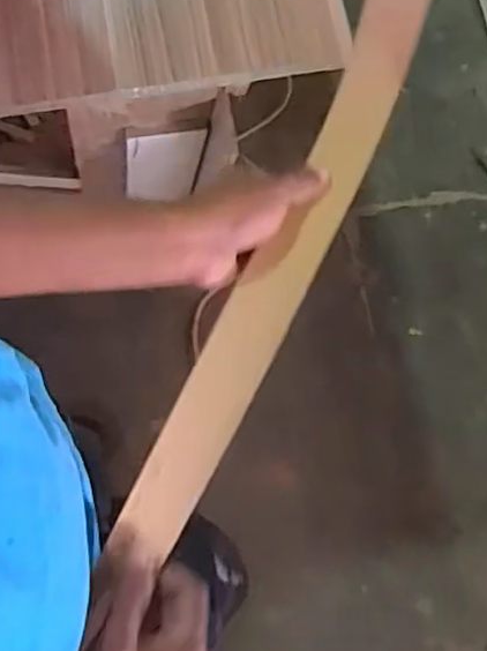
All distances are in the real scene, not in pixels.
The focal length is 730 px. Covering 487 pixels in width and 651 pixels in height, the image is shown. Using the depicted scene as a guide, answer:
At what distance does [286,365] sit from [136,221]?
118.1 centimetres

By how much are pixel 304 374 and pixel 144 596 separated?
1136 mm

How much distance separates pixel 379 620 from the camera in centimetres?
150.7

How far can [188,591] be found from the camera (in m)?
0.515

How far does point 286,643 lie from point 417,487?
0.391m

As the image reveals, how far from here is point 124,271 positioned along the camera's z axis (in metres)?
0.469

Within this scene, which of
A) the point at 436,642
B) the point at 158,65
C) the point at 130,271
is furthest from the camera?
the point at 436,642

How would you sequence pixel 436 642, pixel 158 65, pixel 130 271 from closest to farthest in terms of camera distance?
pixel 130 271 < pixel 158 65 < pixel 436 642

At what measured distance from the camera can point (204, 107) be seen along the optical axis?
1.069 meters

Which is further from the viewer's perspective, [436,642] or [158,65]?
[436,642]

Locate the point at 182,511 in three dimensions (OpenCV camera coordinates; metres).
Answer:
(-0.044, 0.125, 0.521)

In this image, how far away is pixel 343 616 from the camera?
1.502m

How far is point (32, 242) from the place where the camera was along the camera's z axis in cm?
44.2

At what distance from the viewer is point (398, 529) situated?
5.062 feet

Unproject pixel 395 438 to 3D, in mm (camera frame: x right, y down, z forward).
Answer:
(303, 220, 1592)

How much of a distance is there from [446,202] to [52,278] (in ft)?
4.387

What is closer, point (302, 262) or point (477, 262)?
point (302, 262)

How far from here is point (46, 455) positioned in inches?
17.12

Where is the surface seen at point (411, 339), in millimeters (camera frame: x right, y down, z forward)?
(344, 21, 1597)

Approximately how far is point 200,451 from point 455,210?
1.277m

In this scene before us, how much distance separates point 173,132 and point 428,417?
2.761 ft

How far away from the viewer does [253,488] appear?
1.573 metres
